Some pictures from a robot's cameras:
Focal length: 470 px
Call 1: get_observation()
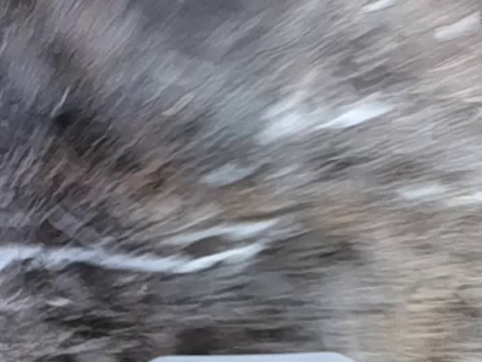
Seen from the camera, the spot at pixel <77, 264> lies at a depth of 16.1 cm.
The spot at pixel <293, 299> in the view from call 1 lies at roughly 17.6 cm from the camera.
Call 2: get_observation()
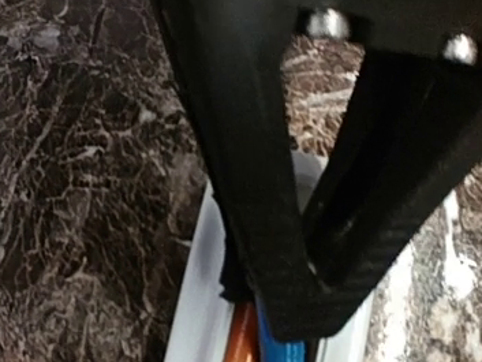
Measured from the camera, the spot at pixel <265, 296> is 8.2 cm away.
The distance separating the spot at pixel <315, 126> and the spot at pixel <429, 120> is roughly 7.8 cm.
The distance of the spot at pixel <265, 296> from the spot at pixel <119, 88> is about 9.5 cm.
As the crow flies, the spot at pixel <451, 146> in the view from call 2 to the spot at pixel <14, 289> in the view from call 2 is 11.8 cm.
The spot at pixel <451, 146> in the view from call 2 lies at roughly 7.0 cm from the camera.
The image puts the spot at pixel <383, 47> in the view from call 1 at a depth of 20.0 cm.
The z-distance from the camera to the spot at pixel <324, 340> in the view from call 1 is 17.6 cm.
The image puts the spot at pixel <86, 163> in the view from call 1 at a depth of 16.7 cm.
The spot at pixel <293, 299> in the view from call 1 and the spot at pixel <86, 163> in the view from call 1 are 9.3 cm apart.
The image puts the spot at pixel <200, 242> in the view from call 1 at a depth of 17.1 cm.
